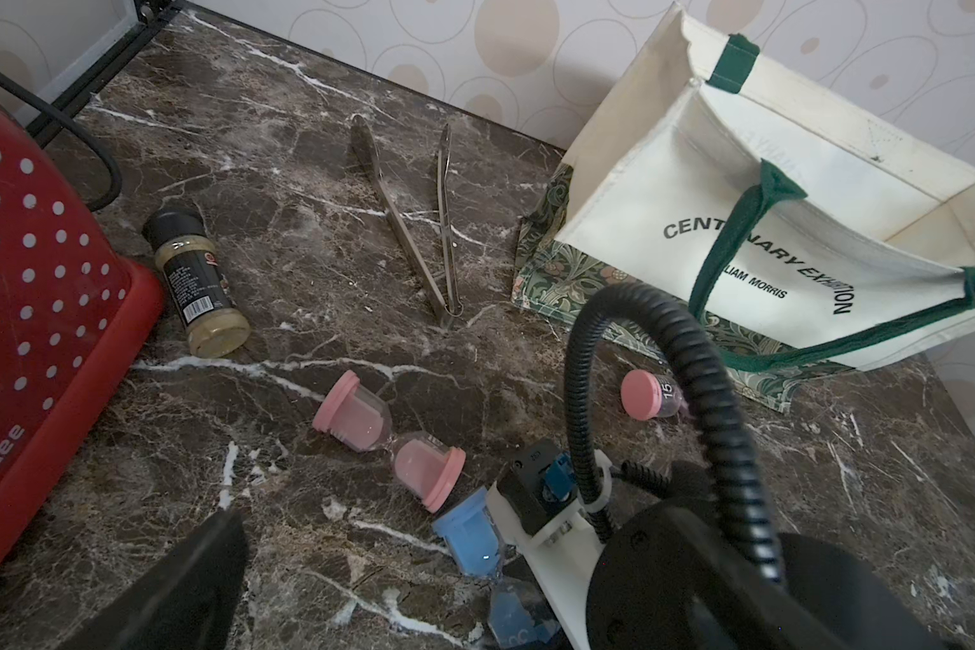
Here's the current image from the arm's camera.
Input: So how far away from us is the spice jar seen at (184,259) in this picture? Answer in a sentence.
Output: From the lens, the spice jar seen at (184,259) is about 30.4cm away.
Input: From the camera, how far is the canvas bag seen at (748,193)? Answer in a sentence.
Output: The z-distance from the camera to the canvas bag seen at (748,193) is 26.8cm.
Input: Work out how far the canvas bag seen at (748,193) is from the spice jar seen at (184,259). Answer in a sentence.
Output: The vector from the canvas bag seen at (748,193) to the spice jar seen at (184,259) has a length of 37.9cm.
